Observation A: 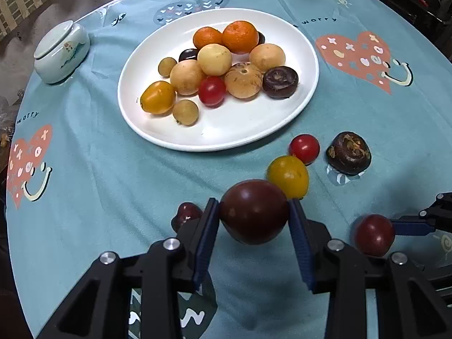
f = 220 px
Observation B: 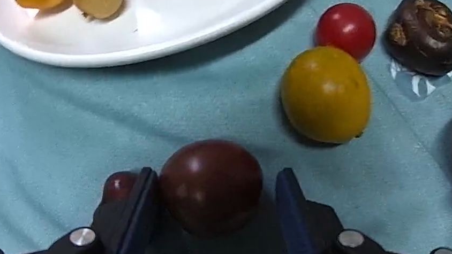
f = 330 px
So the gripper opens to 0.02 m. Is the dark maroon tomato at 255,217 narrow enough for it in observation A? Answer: No.
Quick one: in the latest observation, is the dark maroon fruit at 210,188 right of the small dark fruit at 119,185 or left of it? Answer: right
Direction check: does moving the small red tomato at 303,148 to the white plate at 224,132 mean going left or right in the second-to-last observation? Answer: left
